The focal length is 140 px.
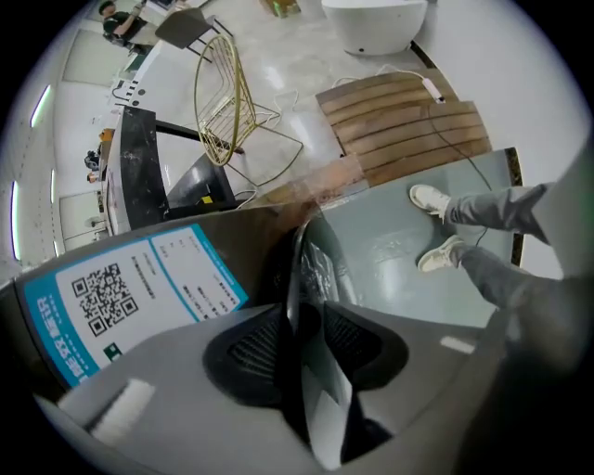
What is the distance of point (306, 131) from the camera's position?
0.801m

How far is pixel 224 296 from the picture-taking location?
0.078m

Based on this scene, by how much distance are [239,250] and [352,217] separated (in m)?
0.572

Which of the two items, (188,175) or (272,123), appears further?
(272,123)

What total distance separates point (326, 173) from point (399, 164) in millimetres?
384

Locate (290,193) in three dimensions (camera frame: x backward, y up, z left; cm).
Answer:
(-64.3, 19.4, 4.8)

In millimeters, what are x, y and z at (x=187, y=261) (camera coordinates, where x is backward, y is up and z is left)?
(-68, -16, 66)

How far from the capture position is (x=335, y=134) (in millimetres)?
751

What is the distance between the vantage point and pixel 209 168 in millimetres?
663

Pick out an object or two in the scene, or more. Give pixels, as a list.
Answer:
- blue-edged QR sticker (120, 298)
- round door (294, 269)

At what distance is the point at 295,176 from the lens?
898 millimetres

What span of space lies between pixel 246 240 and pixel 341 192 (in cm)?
54.9

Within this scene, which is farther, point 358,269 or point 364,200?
point 358,269

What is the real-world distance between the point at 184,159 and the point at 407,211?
1976 millimetres

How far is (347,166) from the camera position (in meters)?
0.550

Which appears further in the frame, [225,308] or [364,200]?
[364,200]

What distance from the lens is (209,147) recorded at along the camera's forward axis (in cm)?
57.2

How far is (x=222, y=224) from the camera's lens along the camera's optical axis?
0.357 ft
